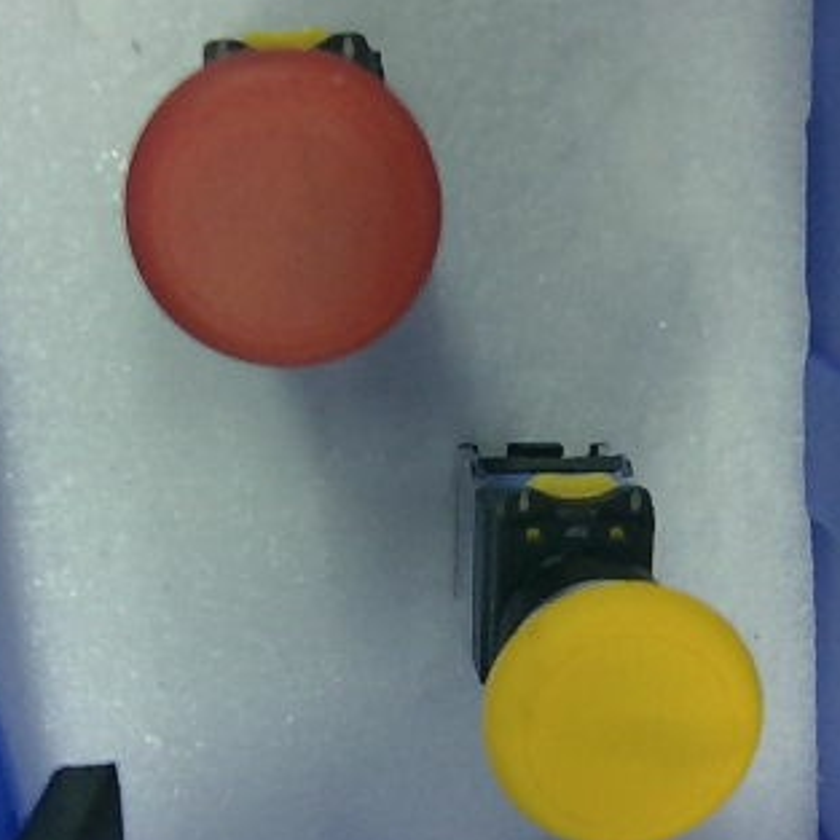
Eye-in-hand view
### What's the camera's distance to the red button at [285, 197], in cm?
About 14.6 cm.

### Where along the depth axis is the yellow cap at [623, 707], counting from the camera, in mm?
About 166 mm.

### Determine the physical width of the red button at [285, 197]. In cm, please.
About 3.7 cm.

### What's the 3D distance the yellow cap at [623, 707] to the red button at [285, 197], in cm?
About 8.1 cm.

